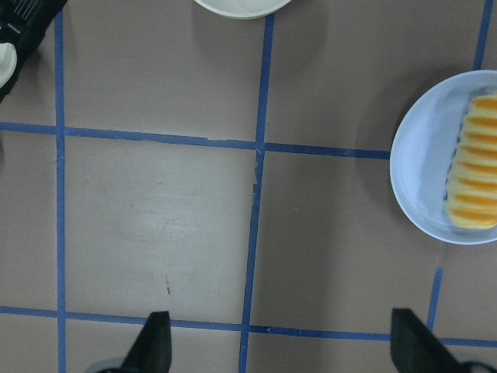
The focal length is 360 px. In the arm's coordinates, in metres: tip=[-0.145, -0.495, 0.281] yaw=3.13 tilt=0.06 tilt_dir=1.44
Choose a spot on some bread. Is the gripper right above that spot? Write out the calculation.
Bread: pixel (471, 179)
Going straight down, the gripper lands at: (262, 195)
Gap right in the image ≈ 0.233 m
Gap up in the image ≈ 0.025 m
Image right, in the arm's axes = (cos(yaw), sin(yaw)) = (cos(3.13), sin(3.13)) = (-1.000, 0.012)
Image up, in the arm's axes = (-sin(yaw), cos(yaw)) = (-0.012, -1.000)
Move = gap right · image right + gap up · image up = 0.233 · (-1.000, 0.012) + 0.025 · (-0.012, -1.000) = (-0.233, -0.022) m
Target = tip + move = (-0.145, -0.495) + (-0.233, -0.022) = (-0.378, -0.517) m
Distance to move = √((-0.233)² + (-0.022)²) = 0.234 m
Lined up (within 0.02 m)? 0.234 ≥ 0.02, so no
